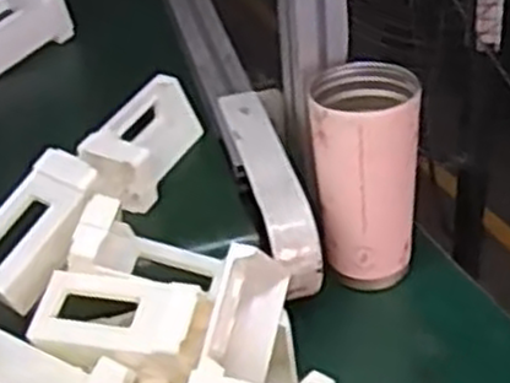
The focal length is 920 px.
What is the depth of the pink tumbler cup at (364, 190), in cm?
71.4
